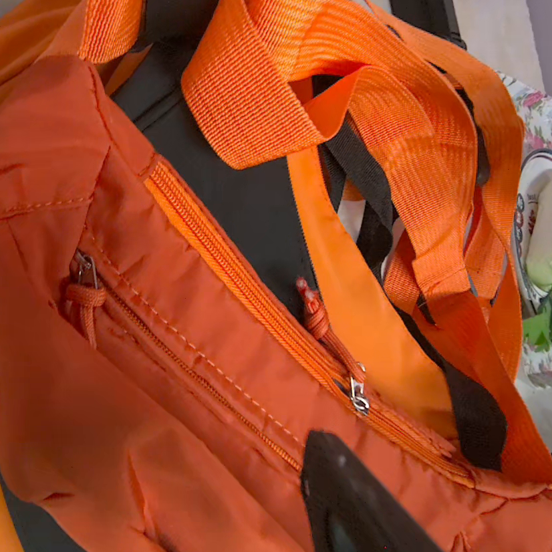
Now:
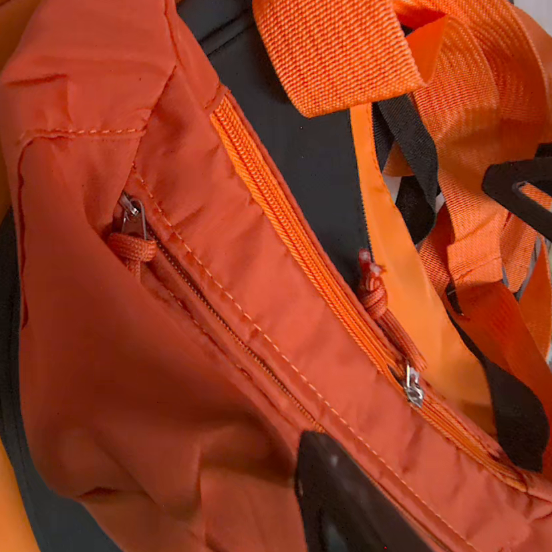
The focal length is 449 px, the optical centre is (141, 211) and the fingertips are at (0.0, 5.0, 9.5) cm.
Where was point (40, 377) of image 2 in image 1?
[7, 407]
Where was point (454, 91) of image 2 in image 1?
[392, 124]
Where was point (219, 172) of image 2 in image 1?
[156, 226]
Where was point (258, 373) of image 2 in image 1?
[204, 394]
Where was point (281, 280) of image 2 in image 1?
[221, 311]
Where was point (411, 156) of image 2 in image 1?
[362, 184]
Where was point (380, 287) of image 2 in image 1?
[320, 310]
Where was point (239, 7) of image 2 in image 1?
[171, 84]
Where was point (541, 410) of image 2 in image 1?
[499, 412]
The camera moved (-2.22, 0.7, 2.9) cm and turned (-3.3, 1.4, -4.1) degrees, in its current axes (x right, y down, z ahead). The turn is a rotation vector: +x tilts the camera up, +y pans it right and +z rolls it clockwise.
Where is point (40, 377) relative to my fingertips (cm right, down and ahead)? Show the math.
Same point in image 1: (7, 407)
Lens distortion: small
Corrected for the turn = (7, 407) rotated by (3.3, -1.4, 4.1) degrees = (-14, 368)
Disparity in x = -14 - 40 = -54 px
Pixels from centre = -14 - 141 = -155 px
Depth = (focal length * move right - pixels from centre * move ahead) / disparity = (449 * (-2.22) - (-155) * 2.9) / (-54) = (-996.78 - (-449.5)) / (-54) = -547.28 / (-54) = 10.1 cm
Right of the camera ~ -2.3 cm
Down from the camera ~ 3.5 cm
From the fingertips = (right, down, depth) - fingertips = (-2.3, 3.5, 10.1) - (0.0, 5.0, 9.5) = (-2.3, -1.5, 0.6) cm
If I closed now, would that point be between the fingertips? maybe
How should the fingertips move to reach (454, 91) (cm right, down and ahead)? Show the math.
Same point in image 1: (392, 124)
Lens distortion: small
Corrected for the turn = (392, 124) rotated by (3.3, -1.4, 4.1) degrees = (387, 116)
Disparity in x = 387 - 454 = -67 px
Pixels from centre = 387 - 141 = 246 px
Depth = (focal length * move right - pixels from centre * move ahead) / disparity = (449 * (-2.22) - 246 * 2.9) / (-67) = (-996.78 - 713.4) / (-67) = -1710.18 / (-67) = 25.5 cm
Right of the camera ~ 17.7 cm
Down from the camera ~ -6.4 cm
From the fingertips = (right, down, depth) - fingertips = (17.7, -6.4, 25.5) - (0.0, 5.0, 9.5) = (17.7, -11.4, 16.0) cm
If I closed now, would that point be between the fingertips? no
